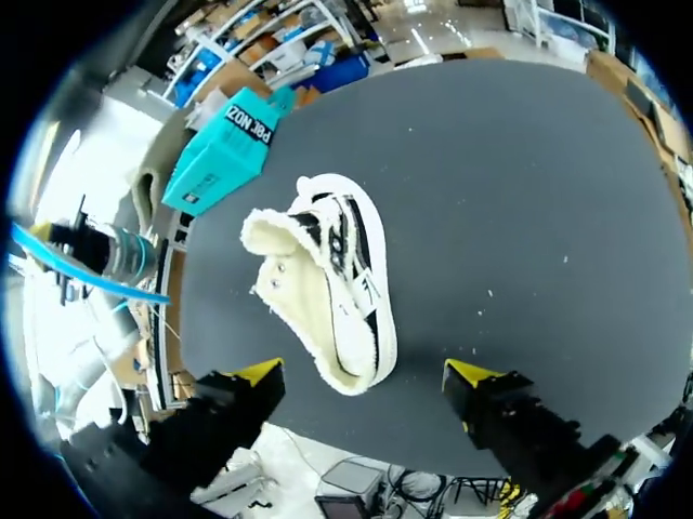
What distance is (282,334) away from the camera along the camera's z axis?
1.029ft

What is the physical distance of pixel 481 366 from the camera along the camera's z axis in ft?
0.63

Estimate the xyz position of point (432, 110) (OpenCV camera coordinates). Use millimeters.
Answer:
(112, -261, 275)

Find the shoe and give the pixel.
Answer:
[325,288]

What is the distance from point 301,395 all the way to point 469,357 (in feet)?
0.74

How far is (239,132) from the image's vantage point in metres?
0.37

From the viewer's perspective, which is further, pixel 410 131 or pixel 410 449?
pixel 410 131

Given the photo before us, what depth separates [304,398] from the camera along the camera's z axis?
0.28 meters

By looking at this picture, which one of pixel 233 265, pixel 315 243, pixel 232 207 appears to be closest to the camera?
pixel 315 243

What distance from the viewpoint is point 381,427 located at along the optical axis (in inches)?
8.81

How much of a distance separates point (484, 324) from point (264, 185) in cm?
45.7

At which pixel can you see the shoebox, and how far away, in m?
(223, 151), 0.343 m

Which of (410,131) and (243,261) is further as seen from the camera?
(243,261)

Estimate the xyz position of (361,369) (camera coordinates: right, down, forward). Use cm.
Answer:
(0.0, 9.0, 20.8)

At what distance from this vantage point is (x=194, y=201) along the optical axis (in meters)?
0.49

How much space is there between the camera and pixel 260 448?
1271 mm

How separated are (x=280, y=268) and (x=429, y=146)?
0.813 ft

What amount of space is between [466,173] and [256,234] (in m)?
0.24

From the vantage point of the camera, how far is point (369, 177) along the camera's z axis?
297mm
